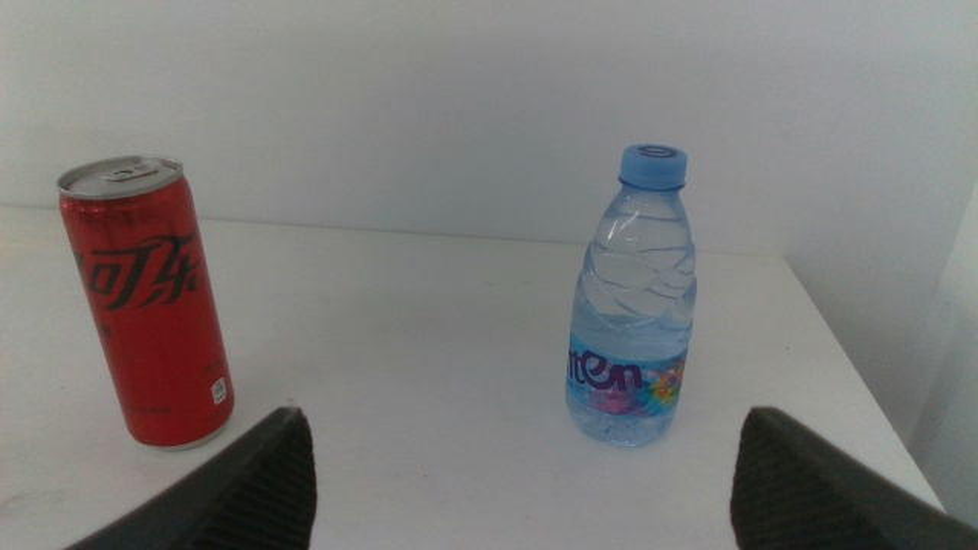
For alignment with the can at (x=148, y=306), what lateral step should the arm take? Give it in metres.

Left 0.170 m.

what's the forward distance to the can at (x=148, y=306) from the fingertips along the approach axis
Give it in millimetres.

204 mm.

